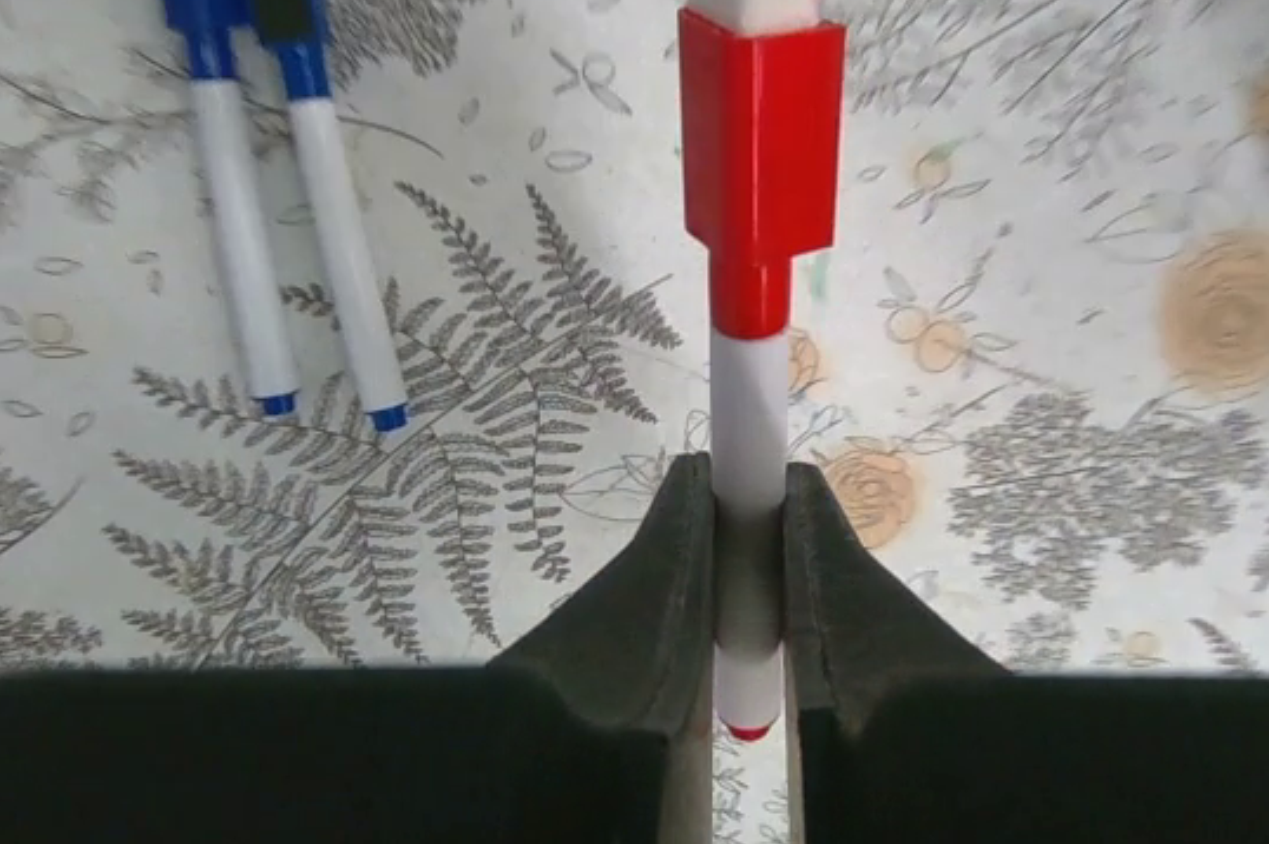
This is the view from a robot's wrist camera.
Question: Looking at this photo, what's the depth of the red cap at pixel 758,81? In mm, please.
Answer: 94 mm

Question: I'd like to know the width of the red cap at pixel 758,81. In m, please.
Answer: 0.015 m

